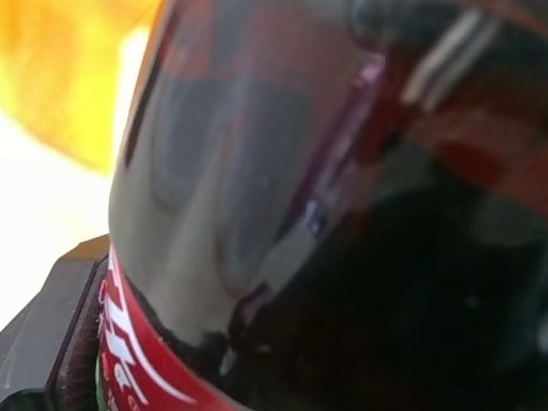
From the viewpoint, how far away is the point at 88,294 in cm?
6.6

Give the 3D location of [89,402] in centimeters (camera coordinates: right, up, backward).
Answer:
(-2.5, -2.7, -6.3)

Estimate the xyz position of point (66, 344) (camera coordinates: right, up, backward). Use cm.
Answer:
(-2.7, -1.8, -6.0)

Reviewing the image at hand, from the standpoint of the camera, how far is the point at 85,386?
62 mm

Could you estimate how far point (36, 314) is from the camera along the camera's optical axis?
0.06m

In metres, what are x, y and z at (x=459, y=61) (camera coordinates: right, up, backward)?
(0.016, 0.013, -0.044)

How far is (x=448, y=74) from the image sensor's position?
0.147ft

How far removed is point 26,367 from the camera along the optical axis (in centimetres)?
5.7

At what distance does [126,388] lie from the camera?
5.8 centimetres

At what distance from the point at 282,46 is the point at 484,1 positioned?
18 millimetres

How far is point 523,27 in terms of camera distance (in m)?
0.05

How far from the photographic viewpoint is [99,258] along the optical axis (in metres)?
0.07

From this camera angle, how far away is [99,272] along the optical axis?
0.07 meters
